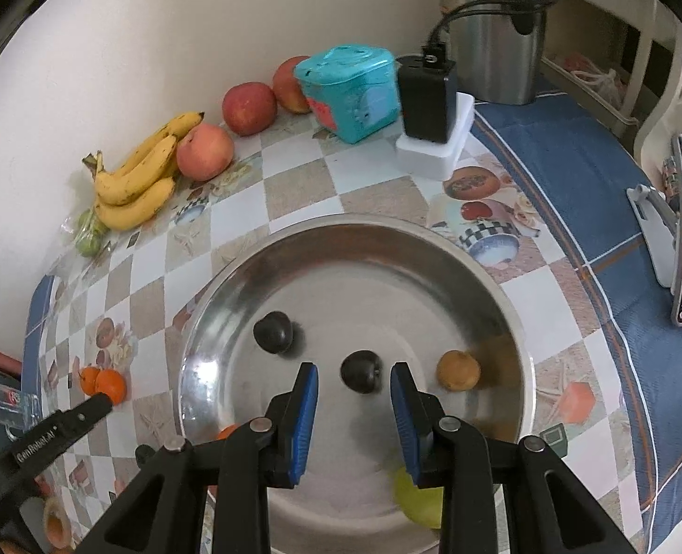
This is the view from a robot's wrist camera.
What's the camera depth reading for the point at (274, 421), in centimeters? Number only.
7.7

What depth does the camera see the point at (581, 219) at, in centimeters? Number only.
18.1

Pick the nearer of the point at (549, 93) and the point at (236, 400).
point at (236, 400)

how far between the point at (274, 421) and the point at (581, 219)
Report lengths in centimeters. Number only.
26.9

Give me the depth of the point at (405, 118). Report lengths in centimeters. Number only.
20.2

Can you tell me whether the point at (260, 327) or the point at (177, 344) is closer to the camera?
point at (260, 327)

